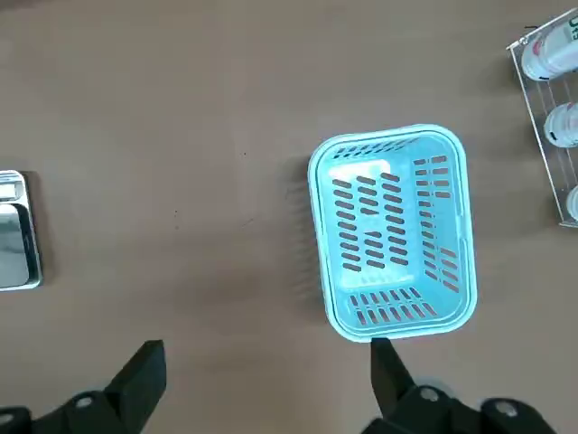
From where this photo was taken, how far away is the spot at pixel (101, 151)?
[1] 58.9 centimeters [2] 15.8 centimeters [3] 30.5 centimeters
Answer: [1]
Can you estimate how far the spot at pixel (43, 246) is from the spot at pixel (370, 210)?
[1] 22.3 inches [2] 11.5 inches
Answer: [1]
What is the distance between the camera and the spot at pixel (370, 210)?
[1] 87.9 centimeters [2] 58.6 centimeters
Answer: [2]
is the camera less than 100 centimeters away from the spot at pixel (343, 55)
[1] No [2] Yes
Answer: [2]
